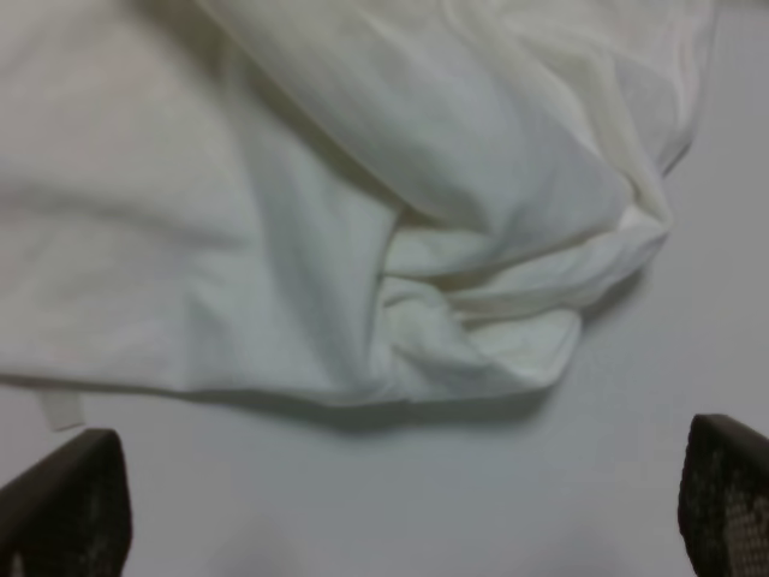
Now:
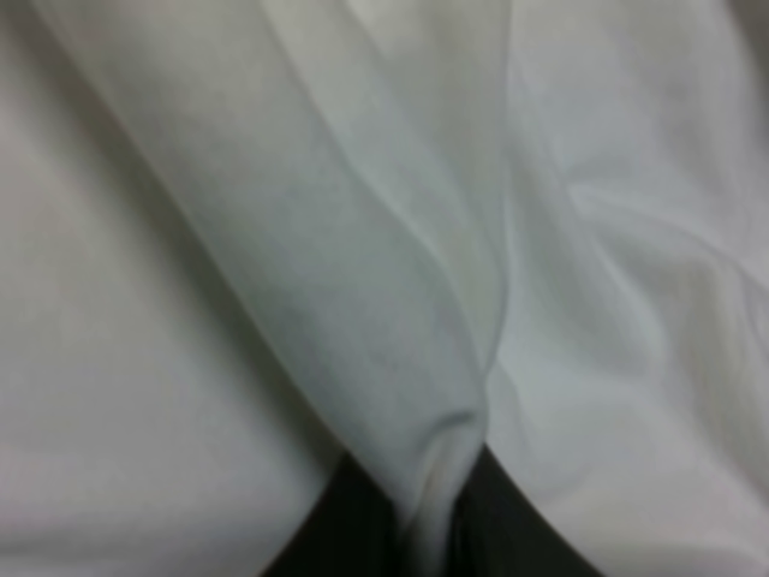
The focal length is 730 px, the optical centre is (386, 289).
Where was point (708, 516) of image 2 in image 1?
[670, 266]
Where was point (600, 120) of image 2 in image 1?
[522, 24]
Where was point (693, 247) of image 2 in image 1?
[609, 88]
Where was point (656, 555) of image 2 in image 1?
[636, 297]
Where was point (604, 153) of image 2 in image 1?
[531, 44]
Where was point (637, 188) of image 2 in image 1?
[559, 60]
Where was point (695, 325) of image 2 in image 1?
[624, 139]
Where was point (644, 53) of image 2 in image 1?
out of view
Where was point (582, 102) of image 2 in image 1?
[507, 16]
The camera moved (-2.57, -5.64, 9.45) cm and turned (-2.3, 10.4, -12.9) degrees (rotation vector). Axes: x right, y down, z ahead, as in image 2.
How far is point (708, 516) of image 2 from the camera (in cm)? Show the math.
Same point in image 1: (670, 266)
Lens distortion: small
With the camera's turn undone = (670, 266) rotated by (2.3, -10.4, 12.9) degrees = (528, 285)
Parallax in y = 285 - 516 = -231 px
Pixels from centre = 285 - 289 = -4 px
Depth = (focal length * move down - pixels from centre * move ahead) / parallax = (730 * (-5.64) - (-4) * 9.45) / (-231) = (-4117.2 - (-37.8)) / (-231) = -4079.4 / (-231) = 17.7 cm
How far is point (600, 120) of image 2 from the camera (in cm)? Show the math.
Same point in image 1: (522, 24)
Lens distortion: small
With the camera's turn undone = (522, 24) rotated by (2.3, -10.4, 12.9) degrees = (448, 20)
Parallax in x = 448 - 600 = -152 px
Pixels from centre = 448 - 386 = 62 px
Depth = (focal length * move right - pixels from centre * move ahead) / parallax = (730 * (-2.57) - 62 * 9.45) / (-152) = (-1876.1 - 585.9) / (-152) = -2462 / (-152) = 16.2 cm
